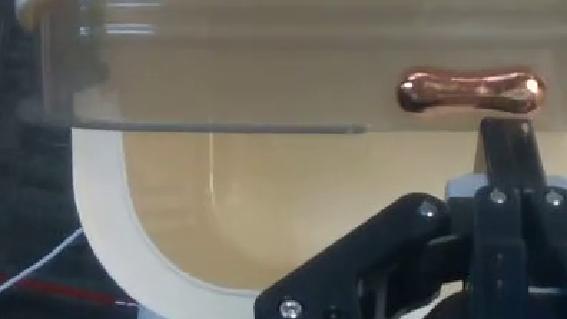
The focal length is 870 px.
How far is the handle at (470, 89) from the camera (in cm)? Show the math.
True size ≈ 1.0 cm
Edge pixels: (470, 72), (470, 108)
Apparent size = 108 - 72 = 36 px
Depth = focal length · true size / apparent size = 870 · 1.0 / 36 = 24.2 cm
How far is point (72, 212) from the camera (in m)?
1.350
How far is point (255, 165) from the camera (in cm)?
52.9
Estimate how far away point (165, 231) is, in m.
0.426
